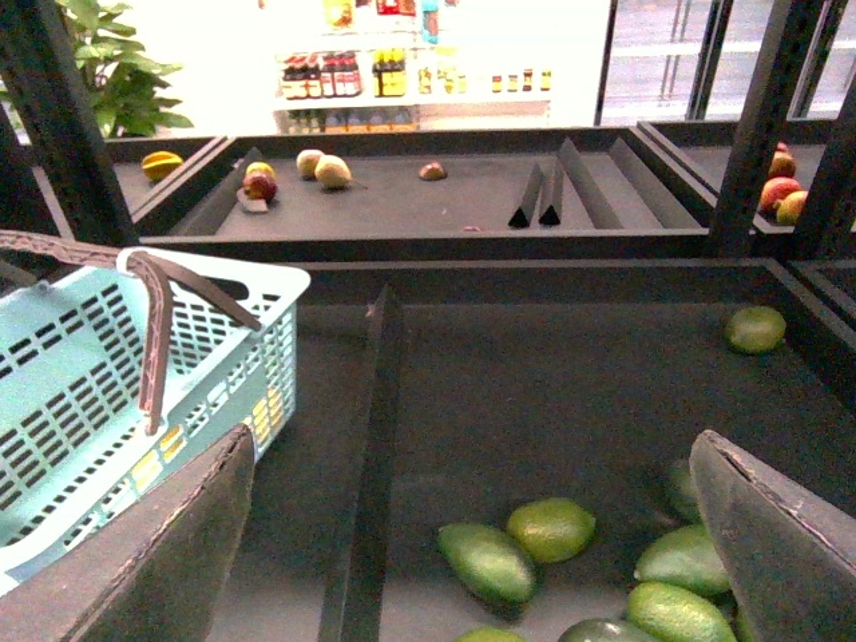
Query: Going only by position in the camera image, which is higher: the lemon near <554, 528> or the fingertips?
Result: The fingertips.
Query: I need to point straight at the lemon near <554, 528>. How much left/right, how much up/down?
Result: Right by 4.2in; down by 13.3in.
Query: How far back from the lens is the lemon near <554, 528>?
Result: 19.3in.
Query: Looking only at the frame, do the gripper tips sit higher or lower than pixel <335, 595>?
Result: Higher.
